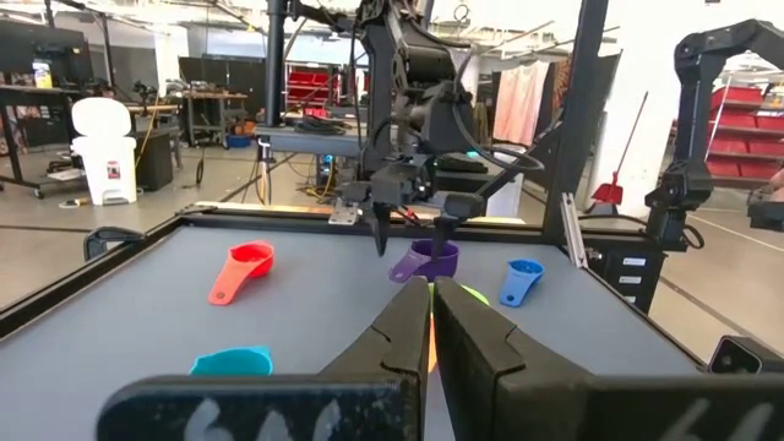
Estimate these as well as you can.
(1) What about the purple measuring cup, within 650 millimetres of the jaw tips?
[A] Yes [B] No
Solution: A
